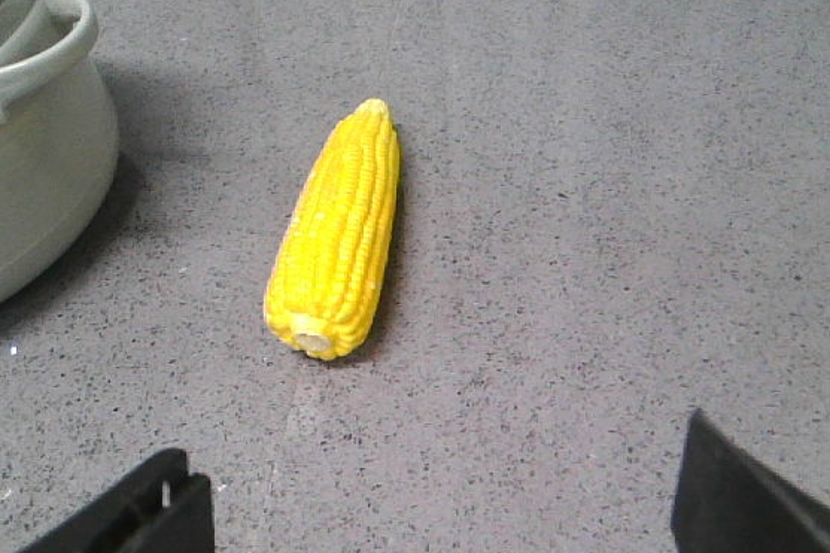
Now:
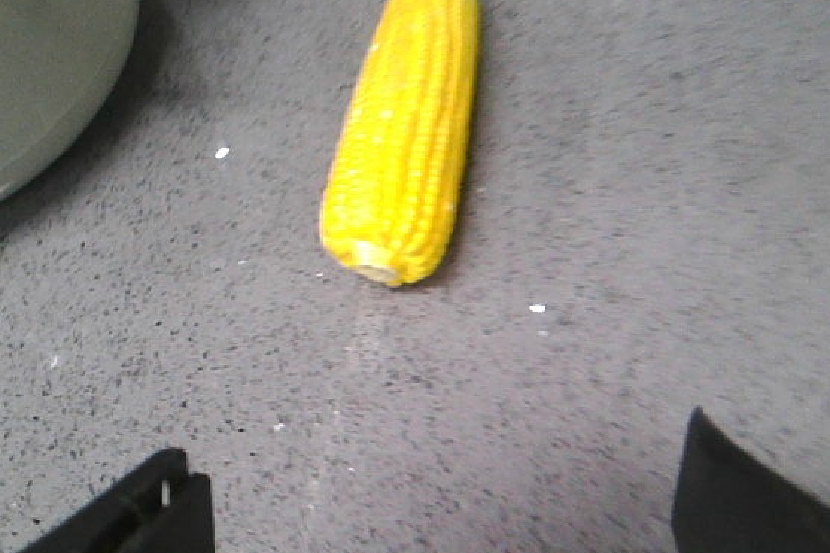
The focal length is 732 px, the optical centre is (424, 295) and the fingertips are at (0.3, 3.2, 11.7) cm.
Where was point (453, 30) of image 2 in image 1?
[377, 160]
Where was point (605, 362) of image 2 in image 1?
[513, 411]
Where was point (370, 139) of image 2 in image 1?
[306, 234]
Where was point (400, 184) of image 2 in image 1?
[331, 266]
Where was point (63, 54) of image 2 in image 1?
[50, 186]
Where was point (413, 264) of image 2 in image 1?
[343, 333]
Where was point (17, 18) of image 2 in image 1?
[16, 152]
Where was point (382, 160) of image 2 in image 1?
[316, 248]
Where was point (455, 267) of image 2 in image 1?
[382, 345]
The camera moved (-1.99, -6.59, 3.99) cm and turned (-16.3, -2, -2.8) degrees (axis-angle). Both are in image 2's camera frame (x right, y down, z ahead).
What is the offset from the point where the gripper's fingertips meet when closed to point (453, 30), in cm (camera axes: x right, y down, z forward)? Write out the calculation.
Same point in image 1: (377, 160)
Lens distortion: small
Corrected for the turn = (377, 160) rotated by (16.3, 2, 2.8) degrees = (412, -75)
Shift in y = -75 - 30 = -105 px
Pixels from centre = -75 - 295 = -370 px
Depth = (focal length * move down - pixels from centre * move ahead) / shift = (732 * (-6.59) - (-370) * 3.99) / (-105) = (-4823.88 - (-1476.3)) / (-105) = -3347.58 / (-105) = 31.9 cm
Right of the camera = (x - centre x) * depth / focal length = (453 - 424) * 31.9 / 732 = 1.3 cm
Down from the camera = (y - centre y) * depth / focal length = (30 - 295) * 31.9 / 732 = -11.5 cm
Offset = (right, down, depth) - fingertips = (1.3, -11.5, 31.9) - (0.3, 3.2, 11.7) = (1.0, -14.7, 20.2) cm
Is that point where the fingertips would close? no
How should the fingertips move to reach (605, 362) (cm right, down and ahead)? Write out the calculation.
Same point in image 1: (513, 411)
Lens distortion: small
Corrected for the turn = (513, 411) rotated by (16.3, 2, 2.8) degrees = (538, 206)
Shift in y = 206 - 362 = -156 px
Pixels from centre = 206 - 295 = -89 px
Depth = (focal length * move down - pixels from centre * move ahead) / shift = (732 * (-6.59) - (-89) * 3.99) / (-156) = (-4823.88 - (-355.11)) / (-156) = -4468.77 / (-156) = 28.6 cm
Right of the camera = (x - centre x) * depth / focal length = (605 - 424) * 28.6 / 732 = 7.1 cm
Down from the camera = (y - centre y) * depth / focal length = (362 - 295) * 28.6 / 732 = 2.6 cm
Offset = (right, down, depth) - fingertips = (7.1, 2.6, 28.6) - (0.3, 3.2, 11.7) = (6.8, -0.6, 16.9) cm
Is that point where the fingertips would close? no
